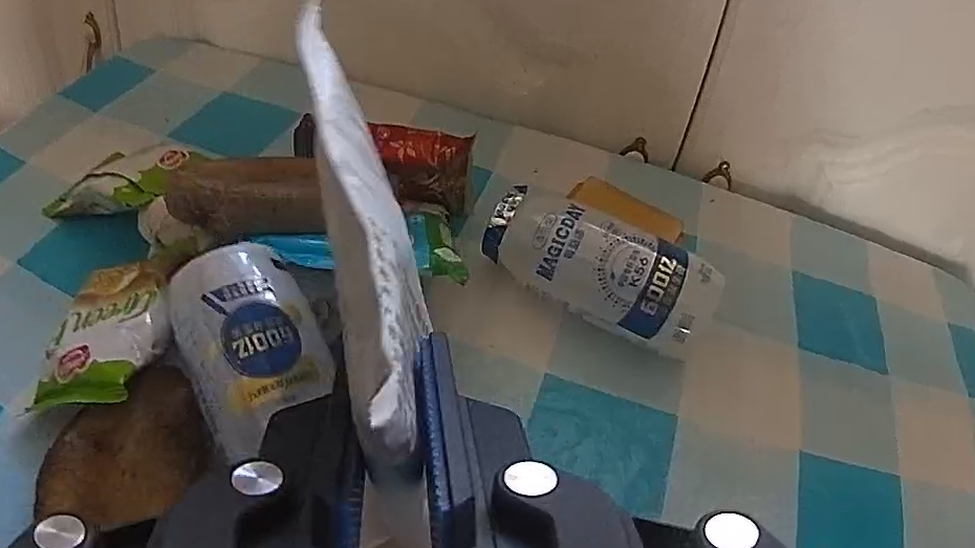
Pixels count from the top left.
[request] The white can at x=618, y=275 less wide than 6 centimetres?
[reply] Yes
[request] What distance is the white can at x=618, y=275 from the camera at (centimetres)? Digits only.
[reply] 22.7
